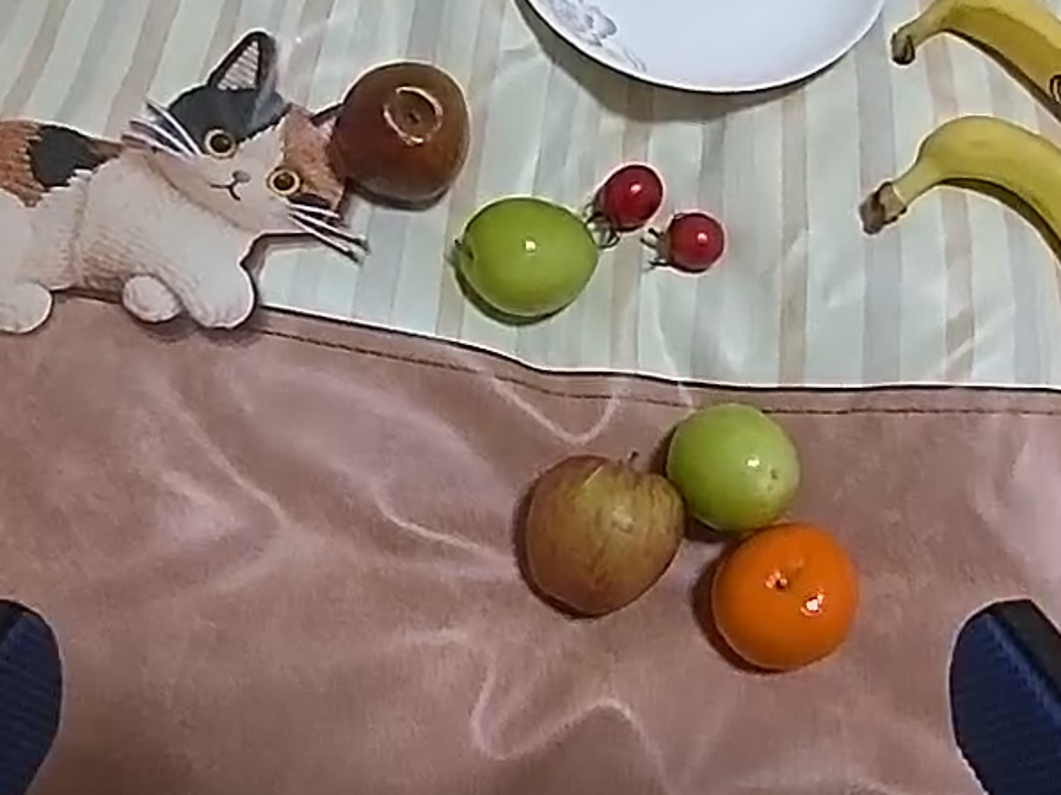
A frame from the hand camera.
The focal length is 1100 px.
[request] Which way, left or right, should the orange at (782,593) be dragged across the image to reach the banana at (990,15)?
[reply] right
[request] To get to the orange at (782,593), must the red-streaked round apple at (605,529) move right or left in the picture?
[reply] right
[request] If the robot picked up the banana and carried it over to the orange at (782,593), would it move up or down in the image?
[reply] down
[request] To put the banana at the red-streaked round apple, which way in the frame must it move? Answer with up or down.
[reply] down
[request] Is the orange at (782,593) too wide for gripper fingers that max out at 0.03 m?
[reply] Yes.
